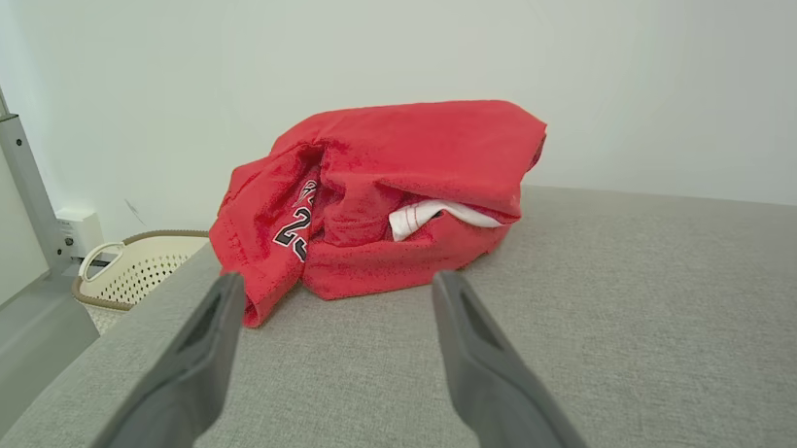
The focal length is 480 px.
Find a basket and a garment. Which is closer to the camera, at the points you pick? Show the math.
Basket: pixel (138, 267), depth ≈ 84.9 cm
Garment: pixel (393, 193), depth ≈ 29.0 cm
Comparison: 29.0 < 84.9
Closer: garment
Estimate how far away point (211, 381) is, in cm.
8.4
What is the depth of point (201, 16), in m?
0.681
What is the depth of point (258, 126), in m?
0.725
